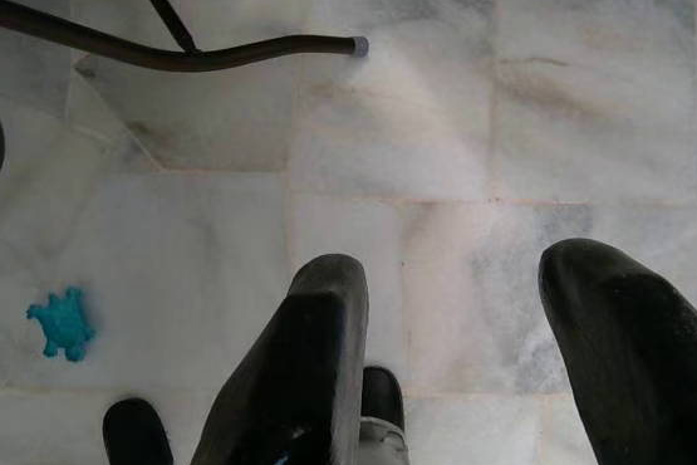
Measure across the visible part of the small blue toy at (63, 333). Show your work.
Actual span ≈ 9.1 cm
Opposite edges: (50, 293), (72, 361)
Apparent span = √((72 − 50)² + (361 − 293)²) = 71 px
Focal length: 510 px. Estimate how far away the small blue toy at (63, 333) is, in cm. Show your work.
Depth = focal length × actual span / apparent span = 510 × 9.1 / 71 = 65.4 cm
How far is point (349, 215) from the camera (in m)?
0.68
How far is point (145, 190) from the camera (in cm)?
67.9
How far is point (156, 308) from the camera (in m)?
0.66
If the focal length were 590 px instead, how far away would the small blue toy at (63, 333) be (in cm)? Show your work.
Depth = focal length × actual span / apparent span = 590 × 9.1 / 71 = 75.6 cm
